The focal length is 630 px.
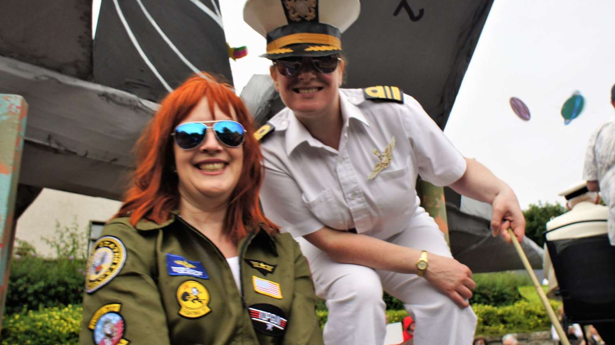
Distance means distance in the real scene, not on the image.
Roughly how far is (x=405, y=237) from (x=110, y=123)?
1686 mm

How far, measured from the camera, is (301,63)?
1961 mm

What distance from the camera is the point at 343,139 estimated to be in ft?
6.81

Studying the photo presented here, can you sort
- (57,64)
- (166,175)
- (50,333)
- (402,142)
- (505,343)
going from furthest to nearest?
(50,333), (505,343), (57,64), (402,142), (166,175)

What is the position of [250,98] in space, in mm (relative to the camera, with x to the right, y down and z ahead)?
(-336, -433, 3670)

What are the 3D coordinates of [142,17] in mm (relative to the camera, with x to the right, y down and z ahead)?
(-850, -801, 3217)

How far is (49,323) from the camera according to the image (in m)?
8.34

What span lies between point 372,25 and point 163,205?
94.2 inches

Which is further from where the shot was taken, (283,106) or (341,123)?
(283,106)

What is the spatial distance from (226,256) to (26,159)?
1.79 m

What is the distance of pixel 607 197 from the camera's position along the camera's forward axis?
288 cm

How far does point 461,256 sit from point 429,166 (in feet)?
12.1

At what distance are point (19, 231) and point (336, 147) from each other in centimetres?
1403

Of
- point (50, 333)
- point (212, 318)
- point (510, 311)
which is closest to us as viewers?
point (212, 318)

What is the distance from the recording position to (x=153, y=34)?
3228mm

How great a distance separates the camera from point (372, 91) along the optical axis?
7.18 ft

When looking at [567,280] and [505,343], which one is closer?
[567,280]

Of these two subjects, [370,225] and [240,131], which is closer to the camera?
[240,131]

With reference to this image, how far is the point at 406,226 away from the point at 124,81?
1729mm

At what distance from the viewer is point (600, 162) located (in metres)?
2.98

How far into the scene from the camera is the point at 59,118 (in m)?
2.97

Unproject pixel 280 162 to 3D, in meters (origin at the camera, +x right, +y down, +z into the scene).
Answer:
(-0.09, -0.03, 2.09)

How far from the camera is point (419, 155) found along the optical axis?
2142mm
